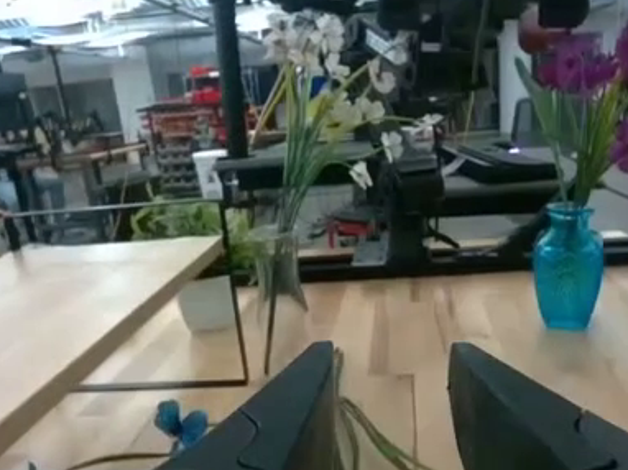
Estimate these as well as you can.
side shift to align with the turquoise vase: 202mm to the right.
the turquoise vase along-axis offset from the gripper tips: 390mm.
